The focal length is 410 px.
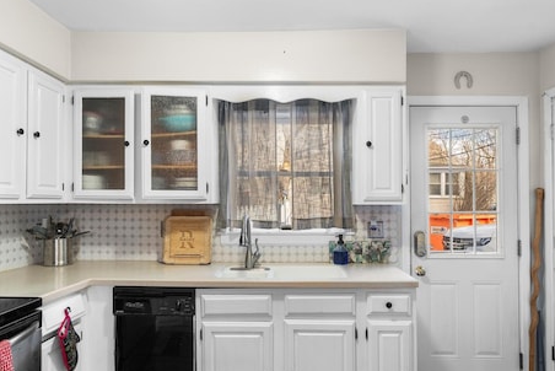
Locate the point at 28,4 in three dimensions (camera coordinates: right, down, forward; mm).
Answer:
(-1363, -991, 2349)

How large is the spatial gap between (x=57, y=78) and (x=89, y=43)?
31cm

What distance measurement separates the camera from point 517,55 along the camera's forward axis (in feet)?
9.92

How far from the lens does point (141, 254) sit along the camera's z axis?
9.78ft

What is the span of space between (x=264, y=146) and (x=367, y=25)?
101cm

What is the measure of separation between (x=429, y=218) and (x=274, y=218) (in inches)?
44.4

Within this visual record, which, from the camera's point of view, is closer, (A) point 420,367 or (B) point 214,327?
(B) point 214,327

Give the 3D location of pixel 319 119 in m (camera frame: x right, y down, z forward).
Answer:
(0.29, -0.45, 2.86)

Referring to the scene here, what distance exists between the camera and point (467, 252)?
2.95 metres

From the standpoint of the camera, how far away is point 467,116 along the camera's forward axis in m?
3.01

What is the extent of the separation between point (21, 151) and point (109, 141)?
0.56 meters

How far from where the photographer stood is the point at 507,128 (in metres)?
2.99

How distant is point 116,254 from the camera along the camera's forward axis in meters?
2.99

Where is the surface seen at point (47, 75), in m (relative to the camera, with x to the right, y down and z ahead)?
(-1.38, -0.65, 2.54)

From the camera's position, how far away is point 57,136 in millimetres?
2616

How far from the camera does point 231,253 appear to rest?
2.94 metres

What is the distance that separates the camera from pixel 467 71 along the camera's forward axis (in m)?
3.04

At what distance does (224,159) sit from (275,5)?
1.02 m

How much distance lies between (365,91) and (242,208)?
1.13 m

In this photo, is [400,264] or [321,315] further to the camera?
[400,264]

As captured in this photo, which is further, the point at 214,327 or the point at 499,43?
the point at 499,43
